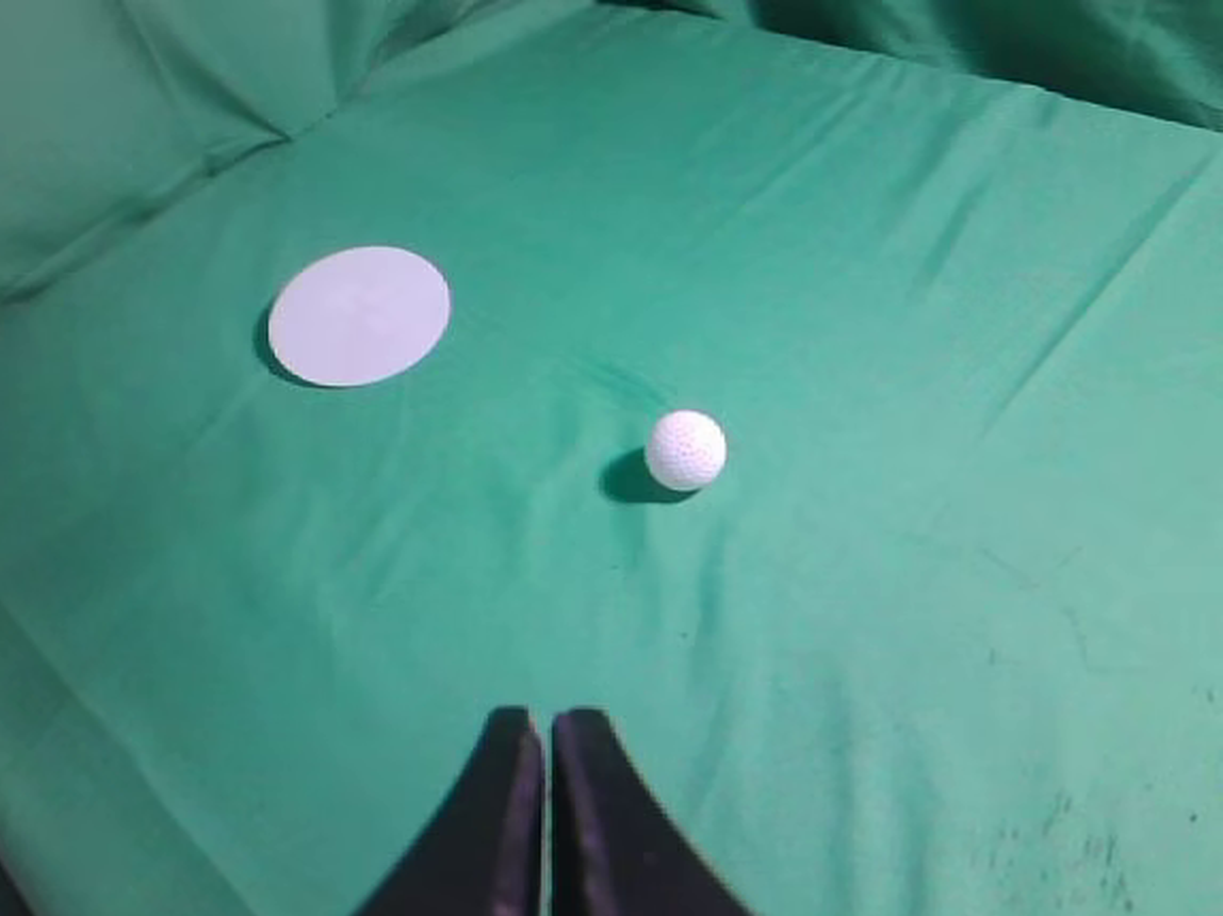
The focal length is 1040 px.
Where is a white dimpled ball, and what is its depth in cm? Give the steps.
Pixel: (685, 448)
Edges: (646, 450), (725, 450)
Size in the image = 725 − 646 = 79 px
Physical size ≈ 3.9 cm
Distance from the camera = focal length × physical size ÷ size in the image = 1040 × 3.9 ÷ 79 = 51.3 cm
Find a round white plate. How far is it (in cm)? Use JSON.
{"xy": [359, 314], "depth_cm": 68.8}
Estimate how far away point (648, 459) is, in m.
0.53
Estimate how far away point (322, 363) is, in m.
0.67
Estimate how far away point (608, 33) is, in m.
0.89
